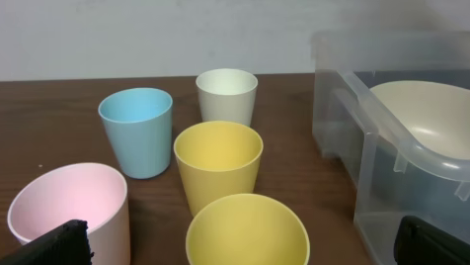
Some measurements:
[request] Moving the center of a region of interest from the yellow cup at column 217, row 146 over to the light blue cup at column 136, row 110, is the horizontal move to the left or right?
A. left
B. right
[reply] A
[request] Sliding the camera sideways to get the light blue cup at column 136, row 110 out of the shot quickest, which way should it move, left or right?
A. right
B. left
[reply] A
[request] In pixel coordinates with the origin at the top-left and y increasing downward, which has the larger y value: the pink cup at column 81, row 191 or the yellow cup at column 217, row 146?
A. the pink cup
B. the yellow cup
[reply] A
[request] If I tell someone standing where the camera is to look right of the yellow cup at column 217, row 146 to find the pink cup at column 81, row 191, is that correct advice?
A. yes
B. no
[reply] B
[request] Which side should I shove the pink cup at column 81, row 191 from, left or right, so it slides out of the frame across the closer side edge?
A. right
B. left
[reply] A
